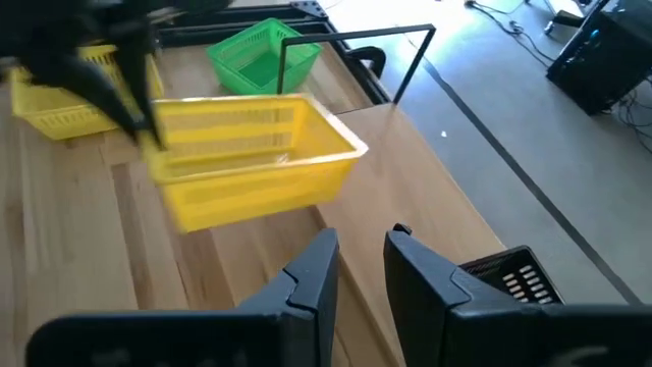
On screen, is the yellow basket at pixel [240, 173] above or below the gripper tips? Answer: above
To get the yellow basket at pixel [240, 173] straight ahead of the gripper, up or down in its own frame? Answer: down
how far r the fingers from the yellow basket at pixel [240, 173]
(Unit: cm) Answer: 16.0 centimeters
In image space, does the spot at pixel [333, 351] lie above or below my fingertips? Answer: below
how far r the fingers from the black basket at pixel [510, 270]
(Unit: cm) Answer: 32.4 centimeters
